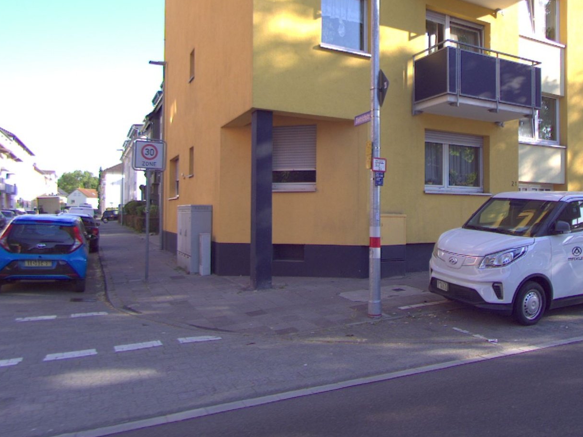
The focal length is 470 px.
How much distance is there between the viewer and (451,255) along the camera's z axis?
6.81 metres

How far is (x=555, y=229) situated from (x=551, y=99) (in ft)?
26.7

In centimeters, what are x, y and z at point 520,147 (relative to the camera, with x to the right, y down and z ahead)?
(617, -184, 1199)

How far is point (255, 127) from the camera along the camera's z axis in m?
9.19

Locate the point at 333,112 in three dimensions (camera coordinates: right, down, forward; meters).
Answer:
(0.86, -2.11, 9.66)

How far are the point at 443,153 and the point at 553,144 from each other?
12.8 feet

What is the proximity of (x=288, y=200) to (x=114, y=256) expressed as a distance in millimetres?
7940

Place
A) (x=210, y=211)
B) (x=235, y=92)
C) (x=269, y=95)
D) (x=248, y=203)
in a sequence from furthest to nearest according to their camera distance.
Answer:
(x=210, y=211) > (x=248, y=203) > (x=235, y=92) > (x=269, y=95)

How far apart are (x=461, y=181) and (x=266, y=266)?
5.74m

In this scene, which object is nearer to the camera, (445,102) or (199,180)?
(445,102)

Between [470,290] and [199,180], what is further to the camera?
[199,180]

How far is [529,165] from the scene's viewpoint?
12144 mm

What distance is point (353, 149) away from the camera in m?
10.1

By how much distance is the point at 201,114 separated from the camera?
12.8 meters

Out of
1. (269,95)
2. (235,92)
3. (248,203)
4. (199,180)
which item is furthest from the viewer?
(199,180)

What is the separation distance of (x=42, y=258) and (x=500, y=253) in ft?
27.6

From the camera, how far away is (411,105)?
409 inches

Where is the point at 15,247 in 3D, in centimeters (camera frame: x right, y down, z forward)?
(-515, 52, 972)

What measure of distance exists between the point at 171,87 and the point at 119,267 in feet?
23.9

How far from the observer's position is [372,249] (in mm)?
6946

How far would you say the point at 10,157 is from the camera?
76920mm

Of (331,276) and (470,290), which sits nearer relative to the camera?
(470,290)

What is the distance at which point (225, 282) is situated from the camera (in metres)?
10.1
